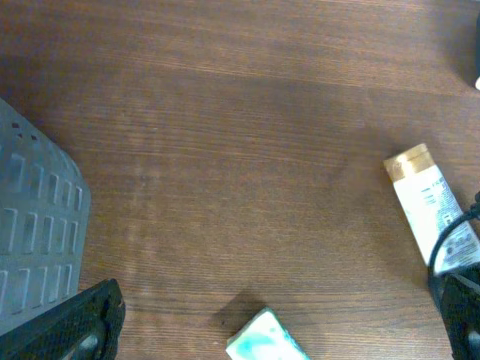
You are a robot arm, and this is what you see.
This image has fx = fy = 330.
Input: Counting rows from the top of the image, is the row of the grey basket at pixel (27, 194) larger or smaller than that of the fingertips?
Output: smaller
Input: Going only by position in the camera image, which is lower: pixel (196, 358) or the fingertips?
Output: pixel (196, 358)
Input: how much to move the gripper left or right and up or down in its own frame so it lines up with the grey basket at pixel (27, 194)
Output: left 17.2 centimeters / down 3.0 centimeters
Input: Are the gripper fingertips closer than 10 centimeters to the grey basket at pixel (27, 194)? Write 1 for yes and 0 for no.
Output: 0
